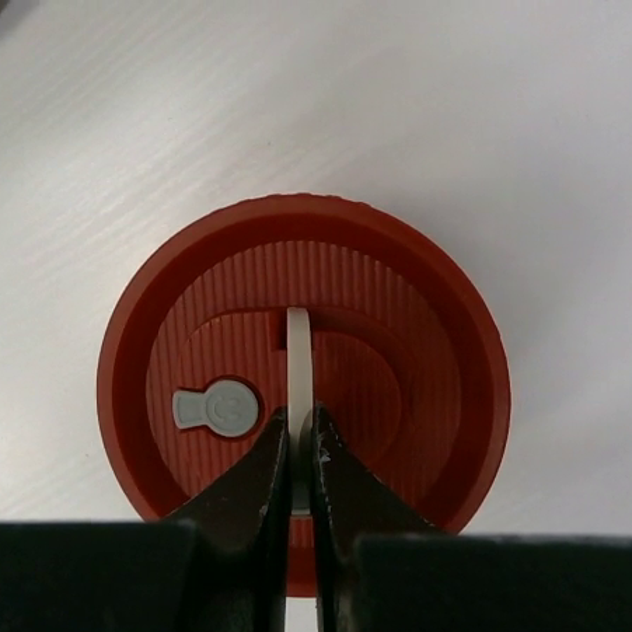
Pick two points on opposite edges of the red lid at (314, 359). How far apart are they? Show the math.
Actual size ~ 10.8 cm
Opposite edges: (102, 351), (506, 368)
Apparent size = sqrt((506 - 102)**2 + (368 - 351)**2) = 404 px
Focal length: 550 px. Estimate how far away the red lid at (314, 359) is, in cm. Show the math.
Depth = focal length * actual size / apparent size = 550 * 10.8 / 404 = 14.7 cm
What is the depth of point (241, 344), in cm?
14.6
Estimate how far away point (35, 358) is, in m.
0.221
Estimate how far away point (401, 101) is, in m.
0.192
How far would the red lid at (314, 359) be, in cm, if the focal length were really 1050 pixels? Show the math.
Depth = focal length * actual size / apparent size = 1050 * 10.8 / 404 = 28.1 cm
